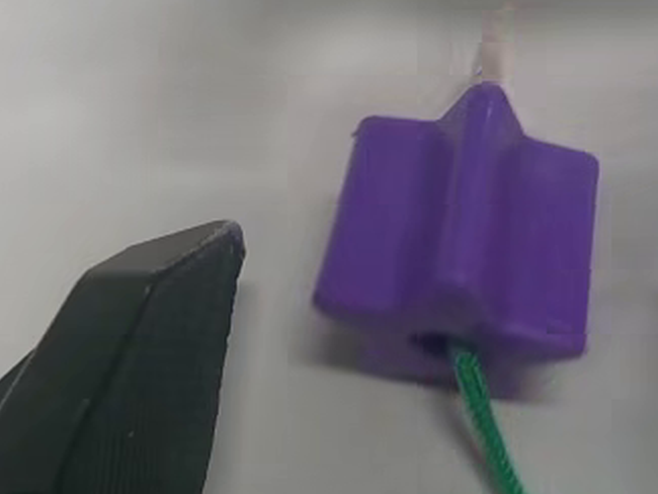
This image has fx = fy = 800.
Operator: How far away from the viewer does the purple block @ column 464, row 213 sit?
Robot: 0.087 m
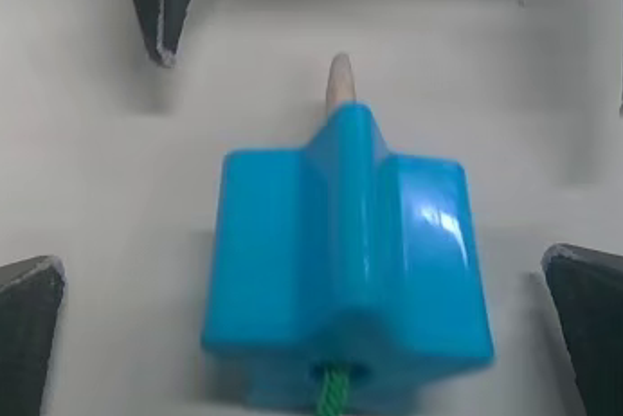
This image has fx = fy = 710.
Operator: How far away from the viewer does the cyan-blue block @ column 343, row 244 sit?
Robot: 0.077 m
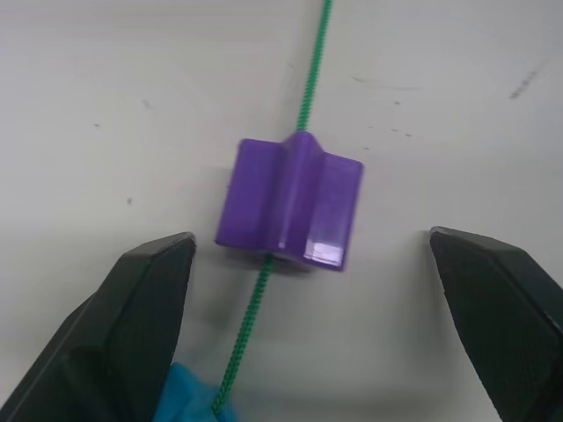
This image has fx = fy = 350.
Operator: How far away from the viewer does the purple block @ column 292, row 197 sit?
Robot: 0.082 m
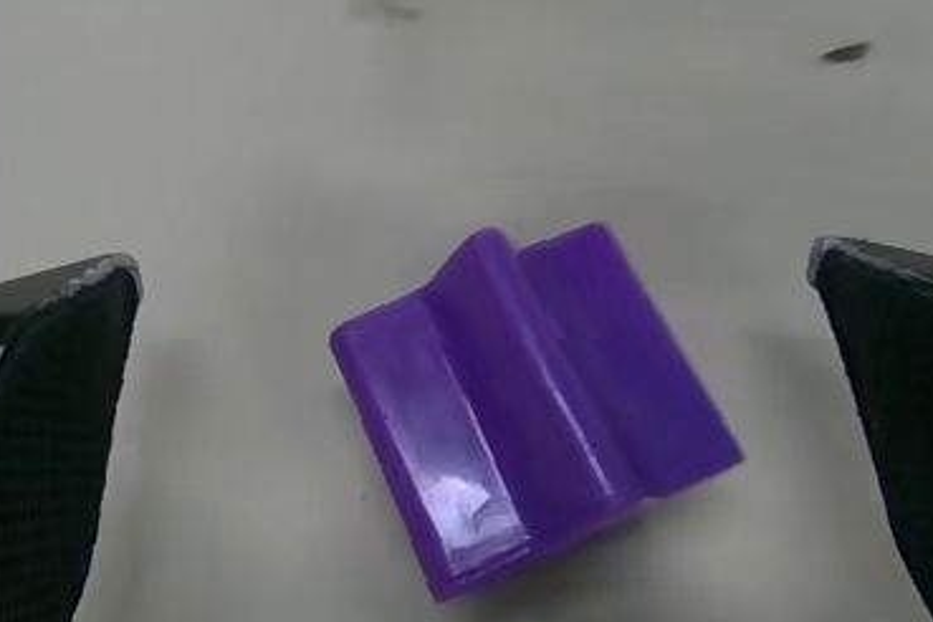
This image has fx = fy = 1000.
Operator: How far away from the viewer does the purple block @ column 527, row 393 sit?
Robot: 0.093 m
